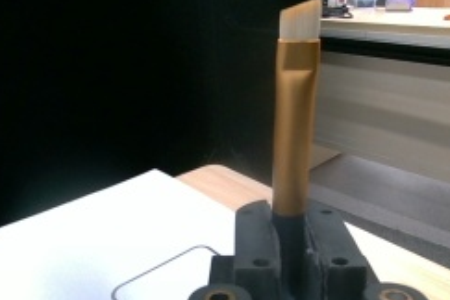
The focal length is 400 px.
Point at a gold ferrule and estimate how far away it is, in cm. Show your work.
Position in the image: (300, 91)
Edge pixels: (292, 216), (298, 42)
Size in pixels = √((298 − 292)² + (216 − 42)²) = 174 px
Actual size ≈ 3.7 cm
Distance from the camera = focal length × actual size / size in pixels = 400 × 3.7 / 174 = 8.5 cm
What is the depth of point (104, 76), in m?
0.84
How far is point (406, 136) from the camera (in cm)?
134.9
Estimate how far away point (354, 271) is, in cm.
7.4
